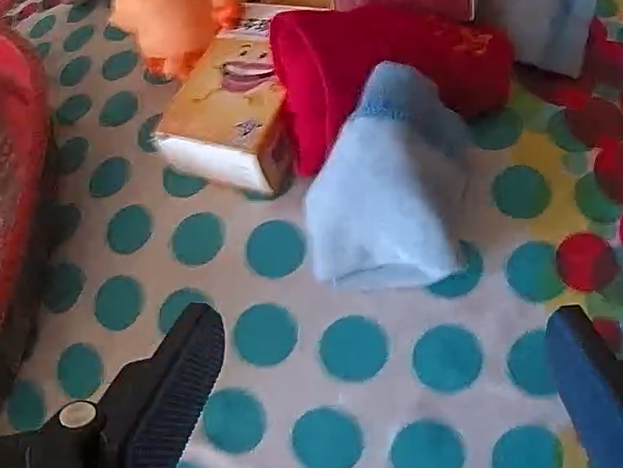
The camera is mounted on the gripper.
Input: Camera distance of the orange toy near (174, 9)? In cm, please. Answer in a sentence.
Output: The depth of the orange toy near (174, 9) is 22.2 cm.
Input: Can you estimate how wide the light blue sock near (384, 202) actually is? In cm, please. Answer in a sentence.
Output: A gripper closing on the light blue sock near (384, 202) needs an opening of about 5.0 cm.
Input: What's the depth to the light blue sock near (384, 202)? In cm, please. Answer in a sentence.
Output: The range from the camera to the light blue sock near (384, 202) is 15.8 cm.
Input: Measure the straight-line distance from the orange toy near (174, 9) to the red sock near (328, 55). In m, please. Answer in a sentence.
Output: Taking depth into account, the orange toy near (174, 9) and the red sock near (328, 55) are 0.099 m apart.
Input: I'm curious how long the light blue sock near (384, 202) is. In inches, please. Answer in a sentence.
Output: The estimated length of the light blue sock near (384, 202) is 3.2 in.
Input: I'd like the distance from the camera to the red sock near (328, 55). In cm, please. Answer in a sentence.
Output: The depth of the red sock near (328, 55) is 17.6 cm.
